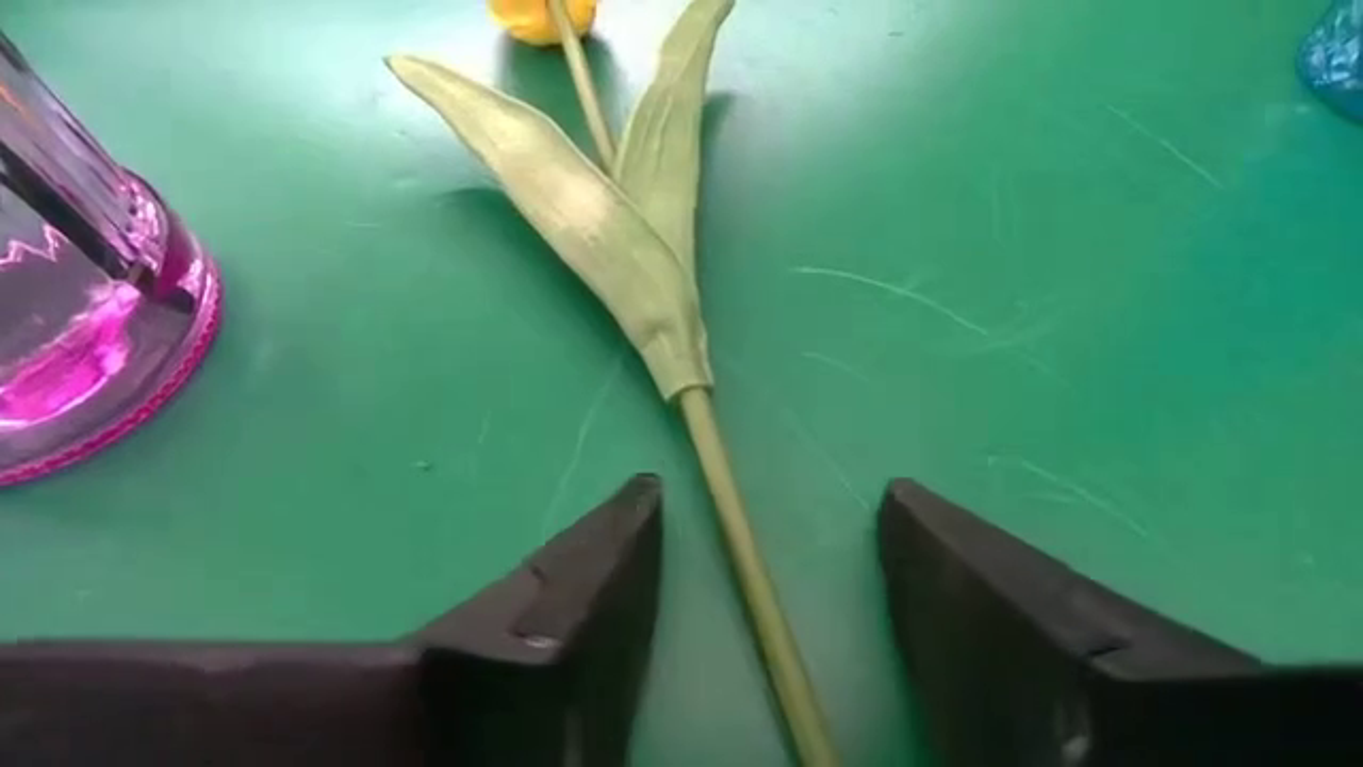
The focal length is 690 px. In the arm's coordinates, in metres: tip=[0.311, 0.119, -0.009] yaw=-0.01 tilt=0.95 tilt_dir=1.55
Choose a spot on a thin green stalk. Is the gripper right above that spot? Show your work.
Thin green stalk: pixel (797, 699)
Where the gripper would land: (751, 510)
Offset right in the picture ≈ 0.004 m
Offset up in the picture ≈ -0.029 m
Picture right, in the arm's axes = (cos(yaw), sin(yaw)) = (cos(-0.01), sin(-0.01)) = (1.000, -0.010)
Picture up, in the arm's axes = (-sin(yaw), cos(yaw)) = (0.010, 1.000)
Move = offset right * picture right + offset up * picture up = 0.004 * (1.000, -0.010) + (-0.029) * (0.010, 1.000) = (0.004, -0.029) m
Target = tip + move = (0.311, 0.119) + (0.004, -0.029) = (0.315, 0.090) m
Length of the move = sqrt(0.004^2 + (-0.029)^2) = 0.029 m
Lined up (within 0.02 m)? 0.029 >= 0.02, so no
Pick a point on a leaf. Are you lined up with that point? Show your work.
Leaf: pixel (569, 201)
Where the gripper would land: (751, 510)
Offset right in the picture ≈ -0.030 m
Offset up in the picture ≈ 0.045 m
Picture right, in the arm's axes = (cos(yaw), sin(yaw)) = (cos(-0.01), sin(-0.01)) = (1.000, -0.010)
Picture up, in the arm's axes = (-sin(yaw), cos(yaw)) = (0.010, 1.000)
Move = offset right * picture right + offset up * picture up = -0.030 * (1.000, -0.010) + 0.045 * (0.010, 1.000) = (-0.030, 0.045) m
Target = tip + move = (0.311, 0.119) + (-0.030, 0.045) = (0.281, 0.164) m
Length of the move = sqrt((-0.030)^2 + 0.045^2) = 0.054 m
Lined up (within 0.02 m)? 0.054 >= 0.02, so no
